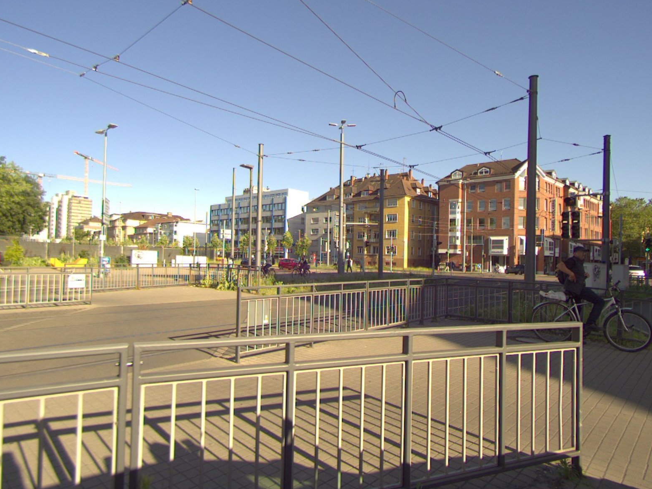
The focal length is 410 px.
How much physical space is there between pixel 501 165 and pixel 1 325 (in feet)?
271

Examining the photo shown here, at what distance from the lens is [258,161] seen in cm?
1931

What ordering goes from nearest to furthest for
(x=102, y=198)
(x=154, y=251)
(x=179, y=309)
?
(x=179, y=309), (x=102, y=198), (x=154, y=251)

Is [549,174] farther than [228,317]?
Yes

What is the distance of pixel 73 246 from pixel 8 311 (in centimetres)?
3924

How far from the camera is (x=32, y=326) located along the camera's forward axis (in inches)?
288

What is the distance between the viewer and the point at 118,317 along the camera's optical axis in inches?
340

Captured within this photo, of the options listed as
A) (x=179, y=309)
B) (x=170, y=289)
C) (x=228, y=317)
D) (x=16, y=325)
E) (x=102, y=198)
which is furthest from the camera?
(x=102, y=198)

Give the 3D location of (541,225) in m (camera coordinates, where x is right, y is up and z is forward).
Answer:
(38.93, 3.24, 76.76)

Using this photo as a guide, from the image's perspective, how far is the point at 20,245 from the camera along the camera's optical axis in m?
39.1

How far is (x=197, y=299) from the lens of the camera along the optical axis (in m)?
12.1

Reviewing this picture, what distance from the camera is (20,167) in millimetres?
47222

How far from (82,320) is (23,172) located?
168 ft

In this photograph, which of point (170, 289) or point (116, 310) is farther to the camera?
point (170, 289)

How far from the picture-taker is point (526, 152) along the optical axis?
11883 millimetres

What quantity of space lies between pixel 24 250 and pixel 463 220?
70039mm

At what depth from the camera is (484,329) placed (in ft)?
26.9

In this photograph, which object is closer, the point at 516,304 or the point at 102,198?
the point at 516,304

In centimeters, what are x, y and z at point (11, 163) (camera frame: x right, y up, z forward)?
(-3702, 925, 4701)

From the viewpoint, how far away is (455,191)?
8047cm

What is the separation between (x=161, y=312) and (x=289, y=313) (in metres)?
3.03

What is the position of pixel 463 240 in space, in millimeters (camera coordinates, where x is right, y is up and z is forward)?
(26227, 656, 80115)

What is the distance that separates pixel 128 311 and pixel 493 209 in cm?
7630
